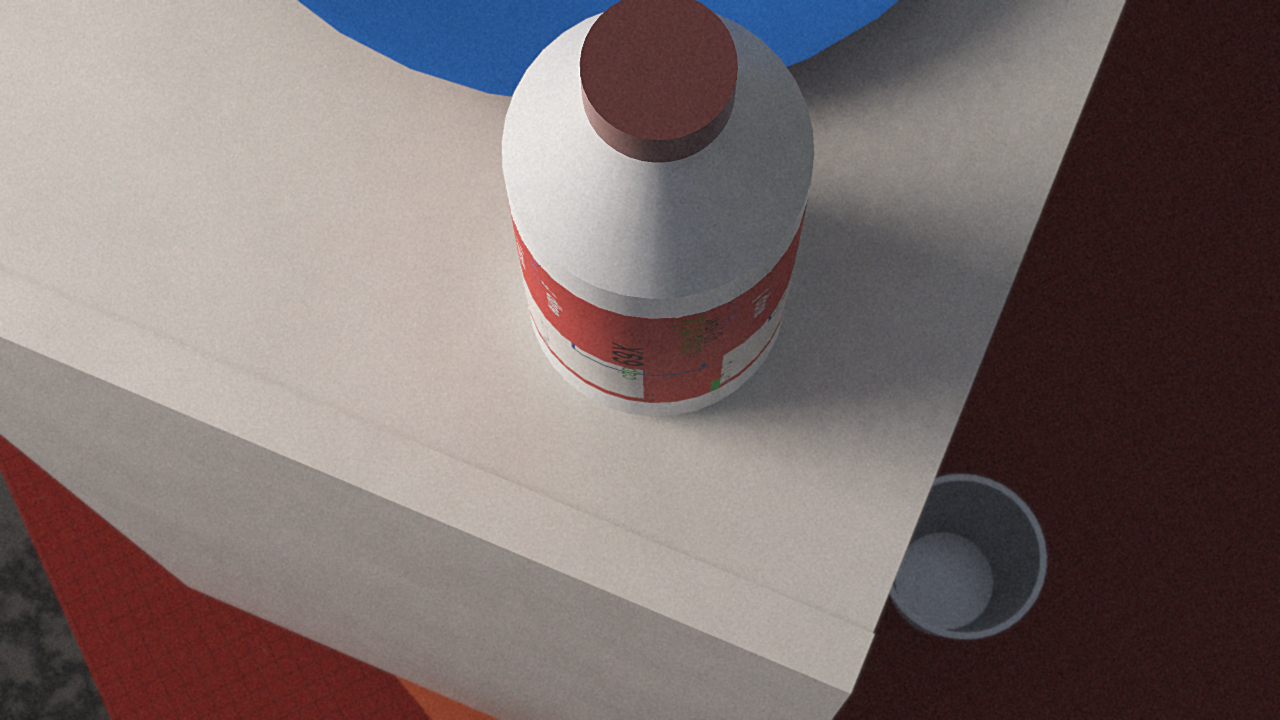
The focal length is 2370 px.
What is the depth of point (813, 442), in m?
0.590
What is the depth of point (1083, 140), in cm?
122.7
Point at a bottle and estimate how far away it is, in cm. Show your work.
Location: (657, 202)
Opposite edges: (510, 208), (805, 208)
Span in the image = 805 - 510 = 295 px
True span ≈ 6.1 cm
Depth = focal length · true span / span in the image = 2370 · 6.1 / 295 = 49.0 cm
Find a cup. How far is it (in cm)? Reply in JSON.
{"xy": [970, 560], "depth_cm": 116.9}
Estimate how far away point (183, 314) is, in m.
0.599
